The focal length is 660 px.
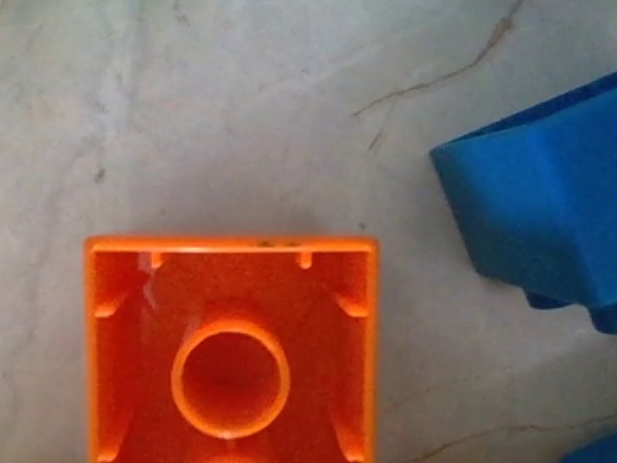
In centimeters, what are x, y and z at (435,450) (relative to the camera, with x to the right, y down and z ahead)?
(1.8, 3.2, 9.8)

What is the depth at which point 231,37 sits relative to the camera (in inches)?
3.59

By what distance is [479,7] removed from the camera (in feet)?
0.312

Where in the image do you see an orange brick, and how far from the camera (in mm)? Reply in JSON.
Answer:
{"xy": [231, 356], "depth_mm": 86}

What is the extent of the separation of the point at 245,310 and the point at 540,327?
0.045 metres

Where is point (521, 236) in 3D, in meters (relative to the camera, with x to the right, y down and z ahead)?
(0.023, 0.001, 0.075)

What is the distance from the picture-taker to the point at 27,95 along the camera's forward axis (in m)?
0.088

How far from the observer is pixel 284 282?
0.294ft

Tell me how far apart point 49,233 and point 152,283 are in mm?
17

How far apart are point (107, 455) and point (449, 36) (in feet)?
0.232

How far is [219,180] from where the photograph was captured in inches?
3.62

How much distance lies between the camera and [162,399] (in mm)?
87

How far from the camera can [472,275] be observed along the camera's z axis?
97 millimetres

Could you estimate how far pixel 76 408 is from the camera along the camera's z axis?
91 mm

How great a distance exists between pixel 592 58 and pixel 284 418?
66 mm
